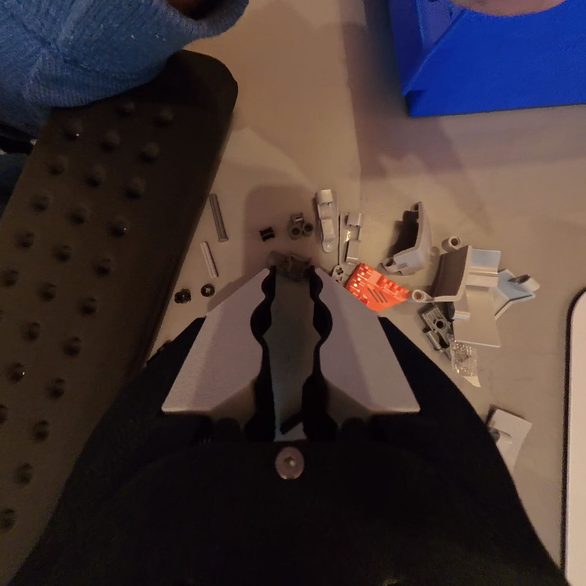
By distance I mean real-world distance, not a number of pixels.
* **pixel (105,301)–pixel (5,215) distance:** 73 mm
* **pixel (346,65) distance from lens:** 170 mm
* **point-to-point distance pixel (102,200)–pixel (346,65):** 181 mm
